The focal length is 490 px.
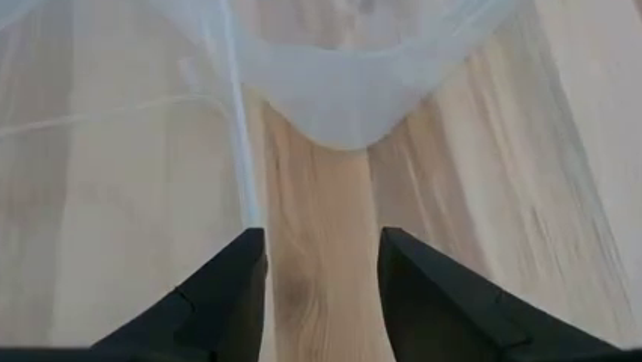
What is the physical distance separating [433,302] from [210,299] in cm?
3.4

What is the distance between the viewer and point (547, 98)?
20.6cm

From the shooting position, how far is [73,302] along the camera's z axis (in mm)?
181

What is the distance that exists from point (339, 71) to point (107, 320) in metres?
0.136

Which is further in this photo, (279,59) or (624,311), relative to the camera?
(279,59)

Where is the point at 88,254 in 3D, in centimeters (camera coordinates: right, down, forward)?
(-9.2, 2.9, 18.7)

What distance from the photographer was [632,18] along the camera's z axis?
0.714ft

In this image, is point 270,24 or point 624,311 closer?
point 624,311

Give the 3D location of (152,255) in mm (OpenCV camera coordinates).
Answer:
(-65, 29, 187)

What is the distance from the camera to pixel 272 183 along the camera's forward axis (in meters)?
0.196

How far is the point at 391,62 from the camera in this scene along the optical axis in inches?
8.38

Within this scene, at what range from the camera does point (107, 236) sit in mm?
189

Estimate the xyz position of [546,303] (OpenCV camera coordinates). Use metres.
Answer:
(0.078, 0.043, 0.181)

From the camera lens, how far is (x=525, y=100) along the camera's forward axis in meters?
0.206

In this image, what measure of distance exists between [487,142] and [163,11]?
0.156 metres

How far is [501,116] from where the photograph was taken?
20.4cm

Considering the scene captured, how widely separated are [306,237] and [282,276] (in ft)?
0.057

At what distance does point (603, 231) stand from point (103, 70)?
0.214m

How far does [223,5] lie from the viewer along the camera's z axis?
22.5 cm

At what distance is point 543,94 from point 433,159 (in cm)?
5.4
